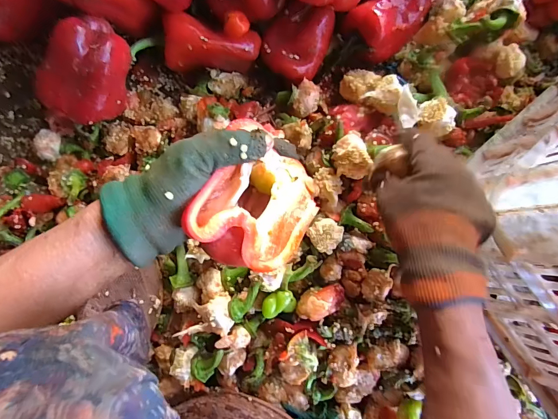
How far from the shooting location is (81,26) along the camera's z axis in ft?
1.104

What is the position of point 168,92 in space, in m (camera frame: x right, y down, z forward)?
(-0.144, -0.152, 0.454)

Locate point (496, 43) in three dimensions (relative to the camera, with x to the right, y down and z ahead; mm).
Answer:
(240, -185, 407)

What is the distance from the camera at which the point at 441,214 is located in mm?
286

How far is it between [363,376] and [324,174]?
0.234 meters

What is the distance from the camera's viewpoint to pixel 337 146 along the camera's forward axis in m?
0.392

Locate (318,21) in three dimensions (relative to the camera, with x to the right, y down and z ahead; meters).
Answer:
(0.044, -0.214, 0.403)

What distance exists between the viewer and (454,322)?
266 mm

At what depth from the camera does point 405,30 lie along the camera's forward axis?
39.8 centimetres

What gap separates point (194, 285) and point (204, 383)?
0.106 m

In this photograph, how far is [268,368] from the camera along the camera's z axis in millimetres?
424

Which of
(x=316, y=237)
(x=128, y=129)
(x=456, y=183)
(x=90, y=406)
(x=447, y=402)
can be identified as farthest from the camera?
(x=128, y=129)

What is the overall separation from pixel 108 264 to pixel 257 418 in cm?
25.0

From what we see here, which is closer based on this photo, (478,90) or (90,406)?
(90,406)

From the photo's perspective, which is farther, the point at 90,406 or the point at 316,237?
the point at 316,237

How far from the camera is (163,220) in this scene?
244 mm

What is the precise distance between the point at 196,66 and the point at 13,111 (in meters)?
0.234

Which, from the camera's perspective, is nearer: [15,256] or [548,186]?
[15,256]

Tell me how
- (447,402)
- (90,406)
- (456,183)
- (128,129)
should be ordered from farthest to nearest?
(128,129) → (456,183) → (447,402) → (90,406)

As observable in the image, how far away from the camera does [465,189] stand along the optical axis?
29.4 cm

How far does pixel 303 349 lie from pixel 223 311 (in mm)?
96

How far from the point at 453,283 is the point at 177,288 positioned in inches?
11.22

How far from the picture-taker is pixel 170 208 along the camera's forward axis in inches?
9.32
